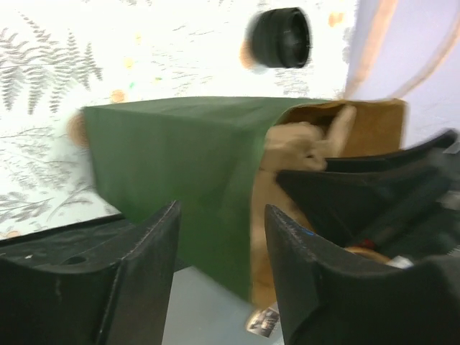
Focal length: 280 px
Input: What's the sideways correction so the jaws line up with the bag near (190, 150) in millimetres? Return JSON. Positive means right.
Output: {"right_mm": -21}
Input: How far must the jaws travel forward to reach the level of the bag near (190, 150) in millimetres? Return JSON.
Output: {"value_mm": 50}
